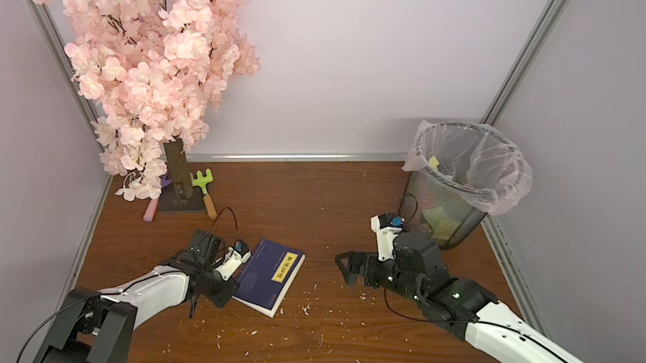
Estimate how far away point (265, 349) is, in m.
0.853
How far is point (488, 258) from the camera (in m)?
1.001
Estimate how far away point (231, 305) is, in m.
0.921
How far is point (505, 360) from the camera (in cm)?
50.5
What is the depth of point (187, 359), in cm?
84.2
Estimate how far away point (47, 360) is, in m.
0.456
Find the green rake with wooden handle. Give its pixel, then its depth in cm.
(201, 180), 116.4 cm
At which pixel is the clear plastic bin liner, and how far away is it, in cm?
(484, 167), 93.6 cm
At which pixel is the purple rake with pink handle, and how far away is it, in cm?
(149, 213), 108.1 cm
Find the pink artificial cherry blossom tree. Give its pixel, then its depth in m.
(164, 44), 0.627 m
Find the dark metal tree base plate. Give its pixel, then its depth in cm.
(173, 198), 113.1 cm
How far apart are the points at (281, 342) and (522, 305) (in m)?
0.609
